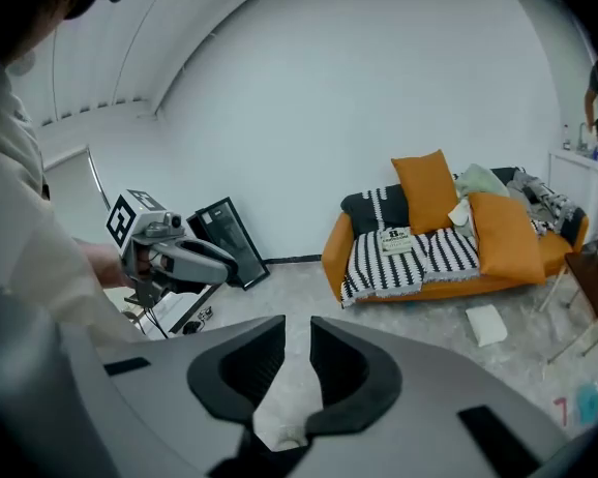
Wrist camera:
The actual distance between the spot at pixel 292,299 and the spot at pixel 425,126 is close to 1.744 metres.
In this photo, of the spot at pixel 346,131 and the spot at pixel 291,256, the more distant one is the spot at pixel 291,256.
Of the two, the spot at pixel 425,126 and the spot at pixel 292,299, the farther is the spot at pixel 292,299.
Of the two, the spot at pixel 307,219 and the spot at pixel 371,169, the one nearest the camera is the spot at pixel 371,169.
